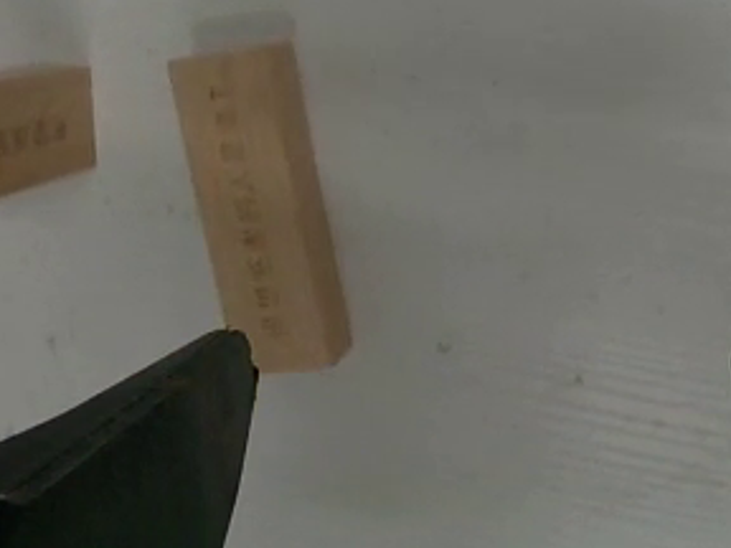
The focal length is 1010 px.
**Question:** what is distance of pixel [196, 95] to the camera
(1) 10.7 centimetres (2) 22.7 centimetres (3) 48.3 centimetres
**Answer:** 2

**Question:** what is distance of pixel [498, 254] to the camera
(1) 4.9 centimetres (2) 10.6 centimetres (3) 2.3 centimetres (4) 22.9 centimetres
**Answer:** 4

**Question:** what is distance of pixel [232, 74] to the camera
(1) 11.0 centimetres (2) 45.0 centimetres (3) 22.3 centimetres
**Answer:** 3

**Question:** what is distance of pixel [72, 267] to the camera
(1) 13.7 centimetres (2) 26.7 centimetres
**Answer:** 2

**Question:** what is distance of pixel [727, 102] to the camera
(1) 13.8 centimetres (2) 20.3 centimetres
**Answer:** 2

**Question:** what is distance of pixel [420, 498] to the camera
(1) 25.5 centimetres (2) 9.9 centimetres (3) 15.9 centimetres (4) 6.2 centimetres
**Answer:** 1

